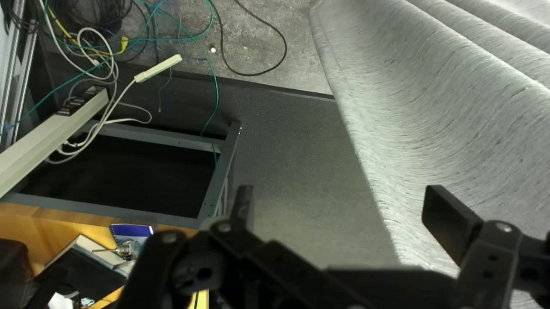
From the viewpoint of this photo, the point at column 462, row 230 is 127 mm away.
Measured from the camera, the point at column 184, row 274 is 107 mm away.
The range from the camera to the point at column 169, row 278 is 91 mm.
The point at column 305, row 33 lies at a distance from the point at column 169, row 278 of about 1335 mm.
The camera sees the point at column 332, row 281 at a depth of 80 mm.
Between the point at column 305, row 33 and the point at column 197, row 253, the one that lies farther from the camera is the point at column 305, row 33.
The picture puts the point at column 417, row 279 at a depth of 91 mm.
